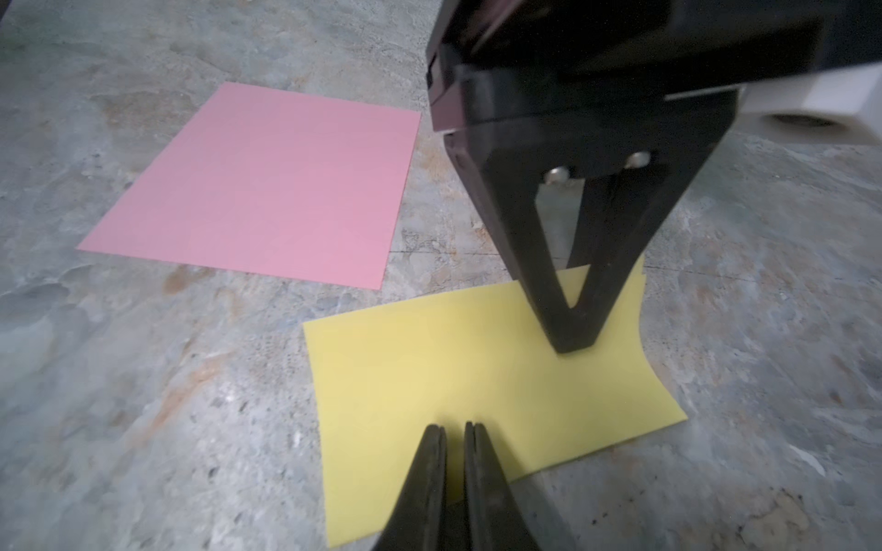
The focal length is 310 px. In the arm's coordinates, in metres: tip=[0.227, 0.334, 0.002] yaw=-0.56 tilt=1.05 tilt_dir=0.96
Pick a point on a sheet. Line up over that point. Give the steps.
Sheet: pixel (429, 373)
Where the gripper would land: (450, 449)
Gap right in the image ≈ -0.007 m
Gap up in the image ≈ 0.021 m
Image right, in the arm's axes = (cos(yaw), sin(yaw)) = (cos(-0.56), sin(-0.56)) = (0.847, -0.531)
Image up, in the arm's axes = (-sin(yaw), cos(yaw)) = (0.531, 0.847)
Move = gap right × image right + gap up × image up = -0.007 × (0.847, -0.531) + 0.021 × (0.531, 0.847) = (0.005, 0.022) m
New position = tip + move = (0.227, 0.334) + (0.005, 0.022) = (0.232, 0.356) m
Length of the move = √(0.005² + 0.022²) = 0.023 m
Lined up to begin with (within 0.02 m)? 0.023 ≥ 0.02, so no
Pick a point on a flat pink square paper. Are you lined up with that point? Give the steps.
Flat pink square paper: pixel (268, 181)
Where the gripper would land: (450, 449)
Gap right in the image ≈ -0.091 m
Gap up in the image ≈ 0.107 m
Image right, in the arm's axes = (cos(yaw), sin(yaw)) = (cos(-0.56), sin(-0.56)) = (0.847, -0.531)
Image up, in the arm's axes = (-sin(yaw), cos(yaw)) = (0.531, 0.847)
Move = gap right × image right + gap up × image up = -0.091 × (0.847, -0.531) + 0.107 × (0.531, 0.847) = (-0.020, 0.139) m
New position = tip + move = (0.227, 0.334) + (-0.020, 0.139) = (0.207, 0.473) m
Length of the move = √((-0.020)² + 0.139²) = 0.140 m
Lined up (within 0.02 m)? 0.140 ≥ 0.02, so no
